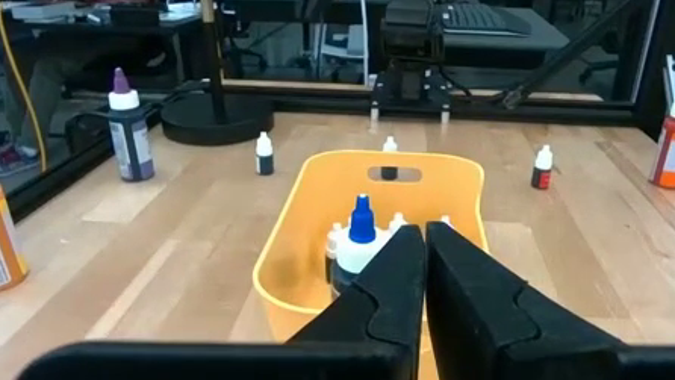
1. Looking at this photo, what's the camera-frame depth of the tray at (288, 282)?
around 32.0 cm
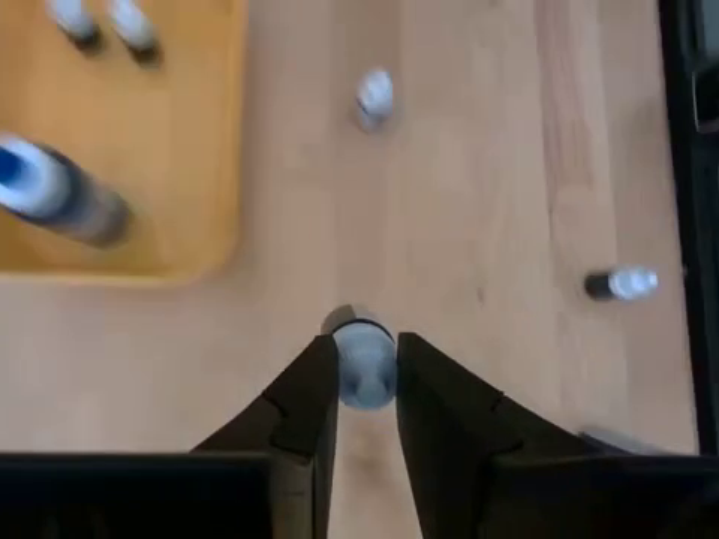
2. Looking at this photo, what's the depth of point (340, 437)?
around 28.7 cm
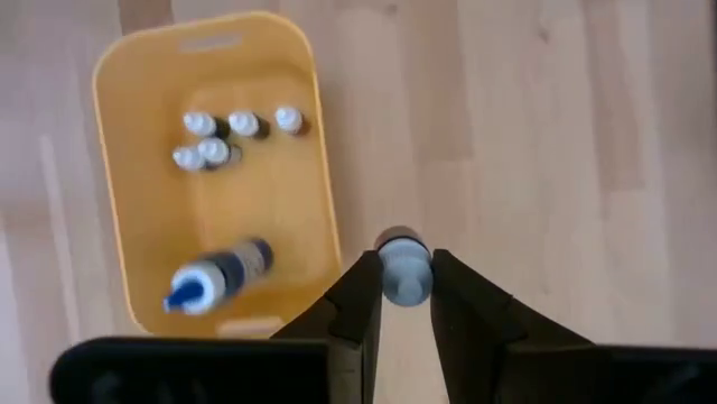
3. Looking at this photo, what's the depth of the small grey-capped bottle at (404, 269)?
around 9.9 cm
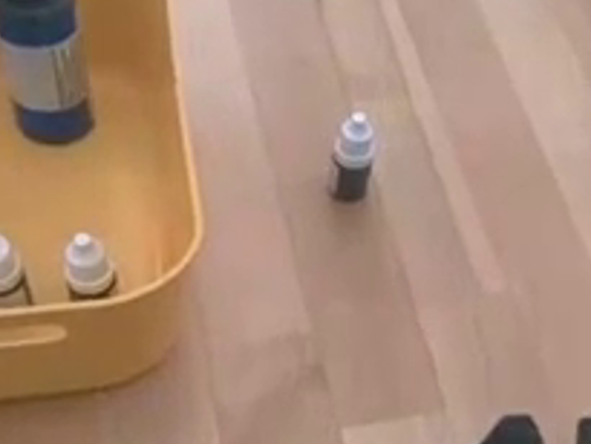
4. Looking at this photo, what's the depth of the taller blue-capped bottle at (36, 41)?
around 41.9 cm
